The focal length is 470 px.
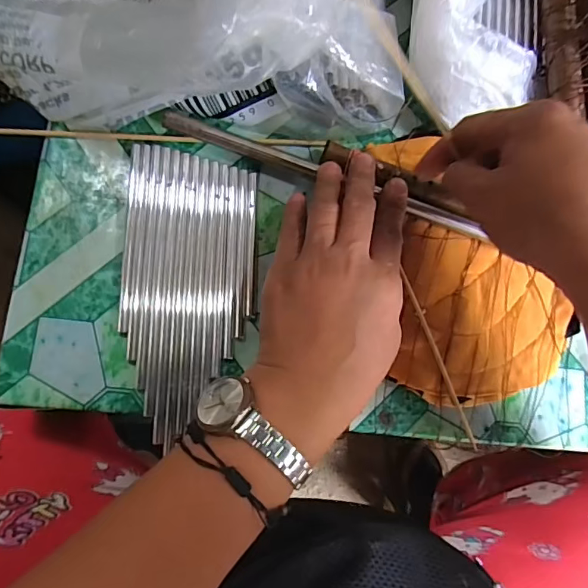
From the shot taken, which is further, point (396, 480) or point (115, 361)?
point (396, 480)

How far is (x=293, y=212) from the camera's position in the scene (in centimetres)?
29.1

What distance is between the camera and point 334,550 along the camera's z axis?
1.007 feet

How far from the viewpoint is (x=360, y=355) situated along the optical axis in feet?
0.83

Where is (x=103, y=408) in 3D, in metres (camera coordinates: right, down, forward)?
(-0.116, 0.070, 0.287)

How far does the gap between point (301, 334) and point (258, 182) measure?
0.12 metres

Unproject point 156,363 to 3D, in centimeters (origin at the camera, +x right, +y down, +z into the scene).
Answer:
(-8.4, 4.3, 29.0)

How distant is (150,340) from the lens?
0.29 metres

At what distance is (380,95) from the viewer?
312mm

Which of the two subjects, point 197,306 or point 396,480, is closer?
point 197,306

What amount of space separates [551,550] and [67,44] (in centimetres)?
51.3

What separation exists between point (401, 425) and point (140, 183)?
0.23 meters

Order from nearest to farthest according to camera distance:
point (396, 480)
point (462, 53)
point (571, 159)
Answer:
point (571, 159) < point (462, 53) < point (396, 480)

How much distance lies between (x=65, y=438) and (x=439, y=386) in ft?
0.87

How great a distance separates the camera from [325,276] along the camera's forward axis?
254mm

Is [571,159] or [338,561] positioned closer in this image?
[571,159]

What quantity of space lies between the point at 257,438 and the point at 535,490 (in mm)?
357

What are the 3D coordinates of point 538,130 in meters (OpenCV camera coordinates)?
(0.114, -0.076, 0.219)

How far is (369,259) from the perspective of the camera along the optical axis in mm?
267

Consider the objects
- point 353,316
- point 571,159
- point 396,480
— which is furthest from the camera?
point 396,480

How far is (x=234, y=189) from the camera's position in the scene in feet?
1.03

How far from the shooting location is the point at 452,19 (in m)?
0.28

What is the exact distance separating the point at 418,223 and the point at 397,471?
678 mm
